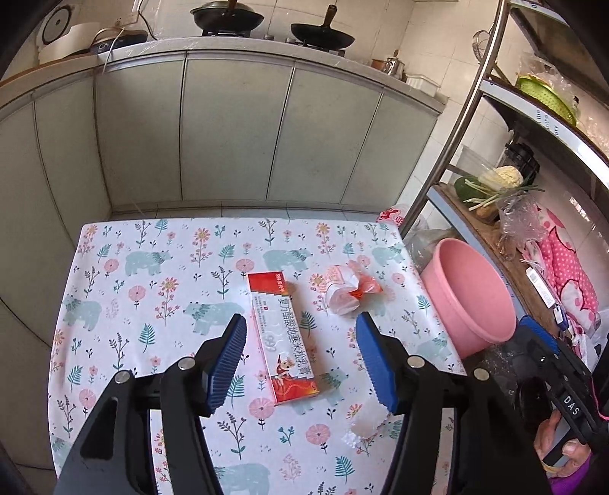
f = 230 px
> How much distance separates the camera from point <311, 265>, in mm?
312
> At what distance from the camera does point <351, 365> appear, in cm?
23
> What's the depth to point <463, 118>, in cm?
46
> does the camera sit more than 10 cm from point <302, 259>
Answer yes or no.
yes
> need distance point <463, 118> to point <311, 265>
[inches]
24
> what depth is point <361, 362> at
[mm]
235
